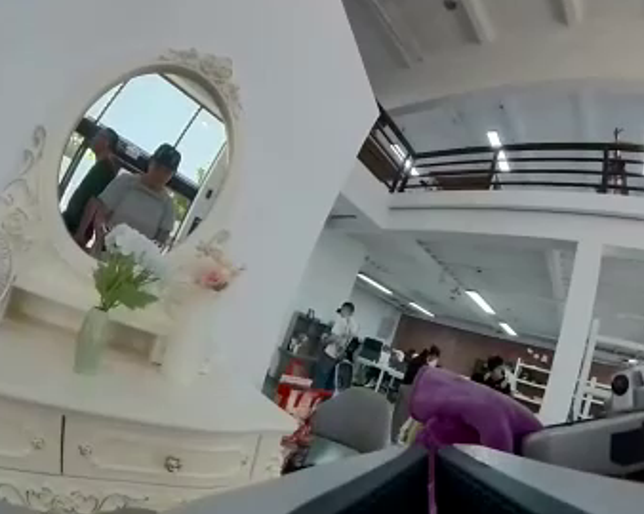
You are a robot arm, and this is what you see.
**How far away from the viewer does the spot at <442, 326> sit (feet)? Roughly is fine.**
15 feet

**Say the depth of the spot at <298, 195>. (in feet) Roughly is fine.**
4 feet

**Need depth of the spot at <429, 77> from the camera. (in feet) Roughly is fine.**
14 feet

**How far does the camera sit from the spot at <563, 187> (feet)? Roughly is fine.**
7 feet

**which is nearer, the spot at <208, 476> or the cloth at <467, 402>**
The cloth at <467, 402>

